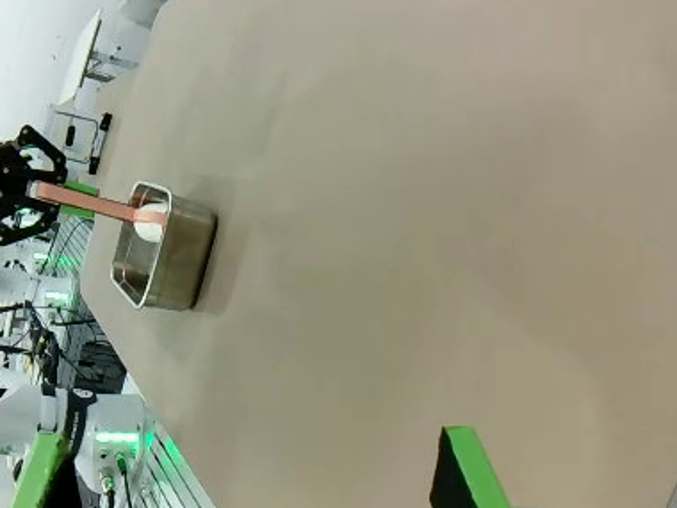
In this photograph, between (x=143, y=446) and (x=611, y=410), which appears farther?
(x=143, y=446)

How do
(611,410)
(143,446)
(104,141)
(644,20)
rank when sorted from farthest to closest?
1. (104,141)
2. (143,446)
3. (644,20)
4. (611,410)

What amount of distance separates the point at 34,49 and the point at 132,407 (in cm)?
412.4

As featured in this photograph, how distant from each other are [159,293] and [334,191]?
247 mm

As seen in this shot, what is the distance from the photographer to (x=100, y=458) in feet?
3.44

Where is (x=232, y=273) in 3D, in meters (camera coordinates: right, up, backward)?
(-0.097, -0.018, -0.590)

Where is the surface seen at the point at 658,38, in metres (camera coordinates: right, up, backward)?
(0.149, 0.099, -0.262)

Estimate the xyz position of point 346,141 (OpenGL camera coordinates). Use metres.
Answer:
(0.007, 0.083, -0.474)

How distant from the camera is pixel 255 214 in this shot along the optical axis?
0.57 meters

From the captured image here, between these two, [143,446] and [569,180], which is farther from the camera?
[143,446]

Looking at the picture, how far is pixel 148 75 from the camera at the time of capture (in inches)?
43.36

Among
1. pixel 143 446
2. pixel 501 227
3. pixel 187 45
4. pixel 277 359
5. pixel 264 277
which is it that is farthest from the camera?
pixel 143 446

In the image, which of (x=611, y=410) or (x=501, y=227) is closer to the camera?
(x=611, y=410)

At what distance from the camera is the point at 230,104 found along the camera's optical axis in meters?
0.70

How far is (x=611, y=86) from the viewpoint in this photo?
281mm

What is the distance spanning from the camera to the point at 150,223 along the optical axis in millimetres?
672

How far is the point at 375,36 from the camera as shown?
0.47 metres

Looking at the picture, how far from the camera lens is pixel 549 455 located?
265 millimetres

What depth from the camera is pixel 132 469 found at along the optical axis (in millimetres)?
1069

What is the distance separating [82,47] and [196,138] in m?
3.68

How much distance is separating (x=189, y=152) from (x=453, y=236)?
0.52 metres

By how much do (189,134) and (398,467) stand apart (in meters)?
0.58

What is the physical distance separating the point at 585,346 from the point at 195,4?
0.88 meters
